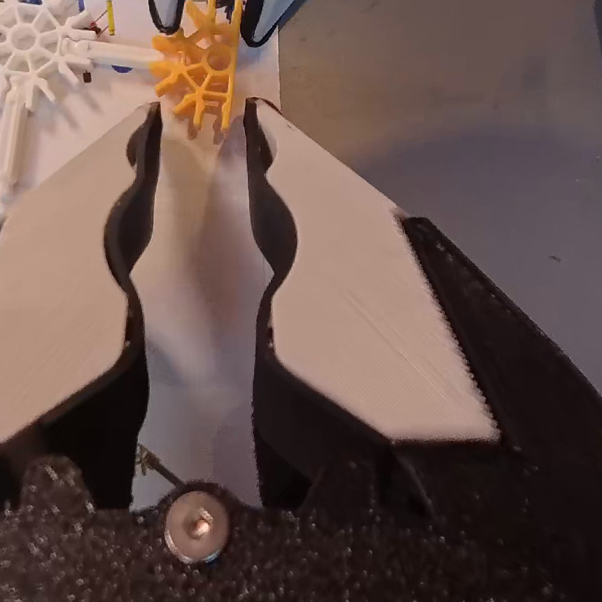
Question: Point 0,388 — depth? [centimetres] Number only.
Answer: 6.8

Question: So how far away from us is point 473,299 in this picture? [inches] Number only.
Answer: 3.5

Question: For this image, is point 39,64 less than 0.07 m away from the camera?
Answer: No.

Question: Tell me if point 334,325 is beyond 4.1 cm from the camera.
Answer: Yes.

